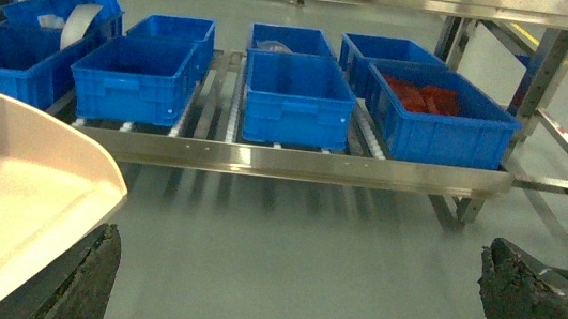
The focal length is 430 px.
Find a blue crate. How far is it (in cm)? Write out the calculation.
Pixel: (309, 110)
Edge pixels: (246, 95), (354, 105)
Span in pixels = sqrt((354 - 246)^2 + (105 - 95)^2) = 108 px
Actual span ≈ 32.2 cm
Distance from the camera = focal length * actual span / span in pixels = 430 * 32.2 / 108 = 128.2 cm
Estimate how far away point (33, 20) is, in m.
1.725
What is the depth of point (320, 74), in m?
1.670
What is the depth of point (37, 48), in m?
1.672
